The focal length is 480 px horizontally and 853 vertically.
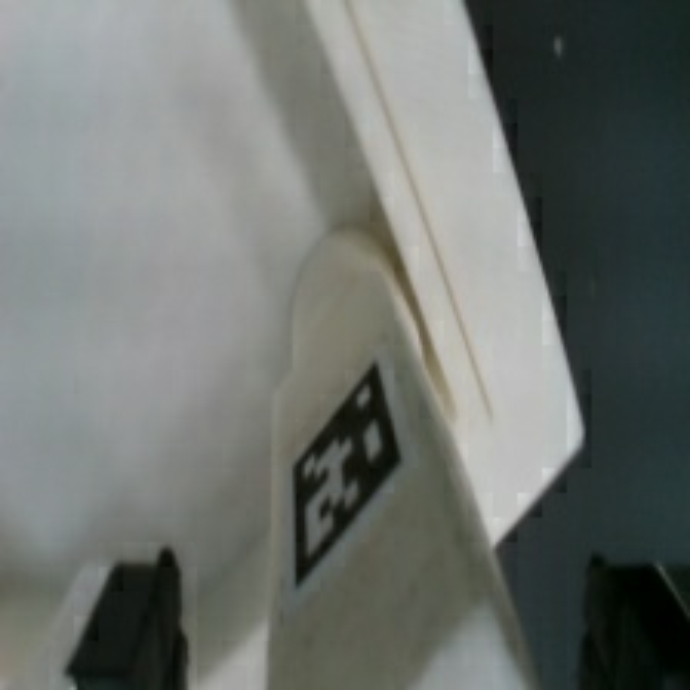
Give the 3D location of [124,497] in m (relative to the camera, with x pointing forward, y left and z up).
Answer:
(0.147, 0.068, -0.027)

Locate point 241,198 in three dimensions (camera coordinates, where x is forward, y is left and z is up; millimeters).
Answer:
(132, 29, 21)

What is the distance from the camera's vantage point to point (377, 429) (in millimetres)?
84

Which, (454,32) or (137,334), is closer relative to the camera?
(454,32)

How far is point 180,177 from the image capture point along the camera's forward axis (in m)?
0.129

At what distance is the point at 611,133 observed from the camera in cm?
14.6

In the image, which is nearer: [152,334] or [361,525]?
[361,525]

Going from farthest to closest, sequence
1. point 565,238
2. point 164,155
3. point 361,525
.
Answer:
1. point 565,238
2. point 164,155
3. point 361,525

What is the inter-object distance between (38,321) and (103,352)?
1.7cm

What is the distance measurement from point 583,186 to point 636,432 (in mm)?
58

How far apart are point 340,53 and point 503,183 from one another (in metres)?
0.042

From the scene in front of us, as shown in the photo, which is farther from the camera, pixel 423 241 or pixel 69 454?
pixel 69 454

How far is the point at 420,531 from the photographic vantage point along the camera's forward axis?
2.73 inches

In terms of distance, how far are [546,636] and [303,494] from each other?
0.138 metres

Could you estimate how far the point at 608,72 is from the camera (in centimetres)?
14.2

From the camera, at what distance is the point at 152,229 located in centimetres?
13.1

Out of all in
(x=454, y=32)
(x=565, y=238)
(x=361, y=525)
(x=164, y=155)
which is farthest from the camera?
(x=565, y=238)

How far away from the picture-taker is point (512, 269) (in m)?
0.119

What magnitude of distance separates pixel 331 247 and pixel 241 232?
25mm

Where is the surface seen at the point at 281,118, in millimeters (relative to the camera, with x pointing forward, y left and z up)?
(129, 18, 33)

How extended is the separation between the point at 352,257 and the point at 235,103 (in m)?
0.038

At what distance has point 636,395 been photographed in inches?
6.61

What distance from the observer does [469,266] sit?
0.386 ft
